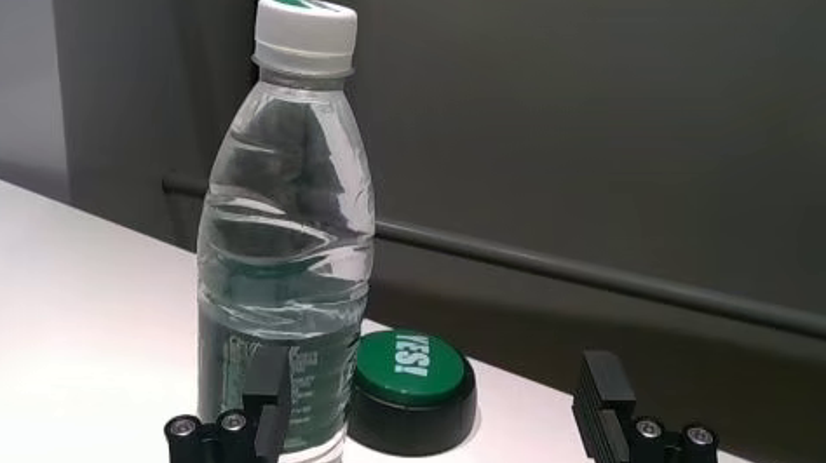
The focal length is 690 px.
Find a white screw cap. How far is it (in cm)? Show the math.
Pixel: (305, 37)
Endpoints: (254, 30), (354, 43)
Apparent size = √((354 - 254)² + (43 - 30)²) = 101 px
Physical size ≈ 2.9 cm
Distance = focal length · physical size / apparent size = 690 · 2.9 / 101 = 19.8 cm
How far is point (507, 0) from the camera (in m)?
0.79
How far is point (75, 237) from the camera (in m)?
0.53
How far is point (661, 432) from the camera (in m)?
0.15
